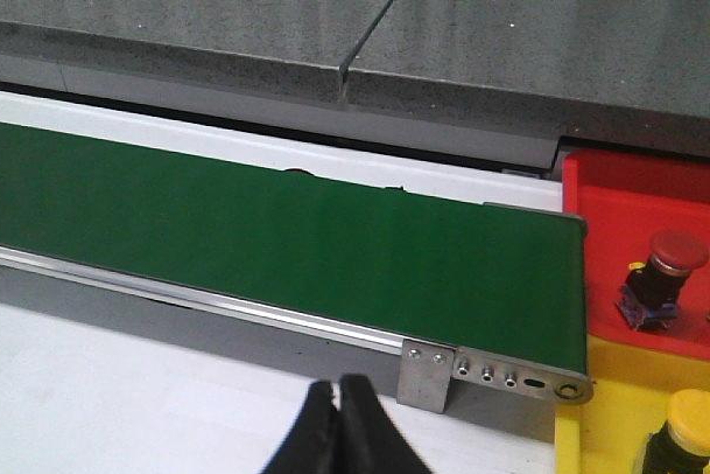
Along the tool axis, the yellow button at (688, 403) sits beyond the tool tip by 17.2 centimeters.
The forward offset of the red button at (680, 250) from the gripper's fingertips along the approach axis is 28.4 centimeters.
I need to move sideways to line up with the red button at (680, 250), and the move is 23.6 centimeters to the right.
The off-center distance of the yellow button at (688, 403) from the gripper centerline is 18.8 centimeters to the right.
